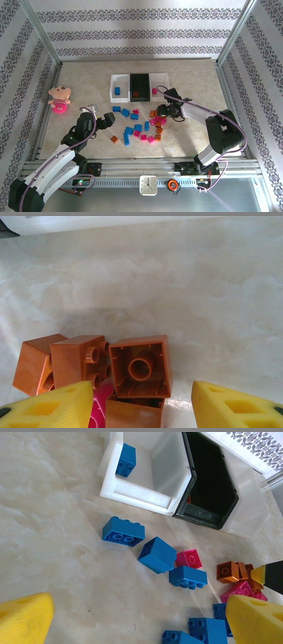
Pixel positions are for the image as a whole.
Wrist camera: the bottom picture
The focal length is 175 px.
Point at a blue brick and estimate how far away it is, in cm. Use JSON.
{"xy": [126, 460], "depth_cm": 26.5}
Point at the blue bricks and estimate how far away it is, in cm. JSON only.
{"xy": [157, 554], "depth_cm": 22.9}
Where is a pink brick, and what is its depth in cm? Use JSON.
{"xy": [189, 559], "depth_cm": 27.1}
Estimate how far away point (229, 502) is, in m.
0.318
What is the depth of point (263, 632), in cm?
6.9
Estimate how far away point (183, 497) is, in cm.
27.1
